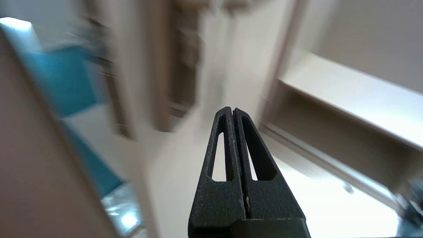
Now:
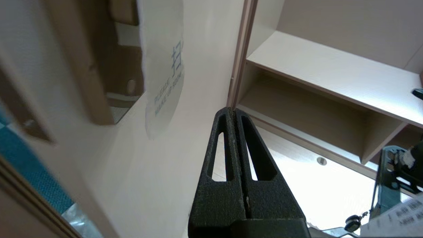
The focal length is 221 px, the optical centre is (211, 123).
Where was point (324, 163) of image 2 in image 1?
[351, 191]
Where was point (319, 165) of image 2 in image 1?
[346, 193]
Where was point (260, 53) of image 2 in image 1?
[294, 75]
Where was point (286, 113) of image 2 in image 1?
[318, 138]
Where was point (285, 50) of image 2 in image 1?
[323, 75]
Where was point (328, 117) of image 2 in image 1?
[363, 148]
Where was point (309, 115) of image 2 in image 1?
[342, 143]
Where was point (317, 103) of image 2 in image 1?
[352, 132]
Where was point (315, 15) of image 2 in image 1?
[358, 44]
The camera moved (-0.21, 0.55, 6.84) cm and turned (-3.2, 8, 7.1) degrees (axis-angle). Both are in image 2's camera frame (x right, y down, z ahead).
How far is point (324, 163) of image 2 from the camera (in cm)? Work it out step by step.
In image 1: (351, 191)
Lens distortion: small
With the camera's turn undone = (351, 191) rotated by (3.2, -8, -7.1) degrees = (315, 159)
Shift in x = 315 - 324 = -9 px, too small to triangulate
Depth by eye ≈ 120.6 cm
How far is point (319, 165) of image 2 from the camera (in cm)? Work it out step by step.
In image 1: (346, 193)
Lens distortion: small
With the camera's turn undone = (346, 193) rotated by (3.2, -8, -7.1) degrees = (311, 161)
Shift in x = 311 - 319 = -8 px, too small to triangulate
Depth by eye ≈ 119.3 cm
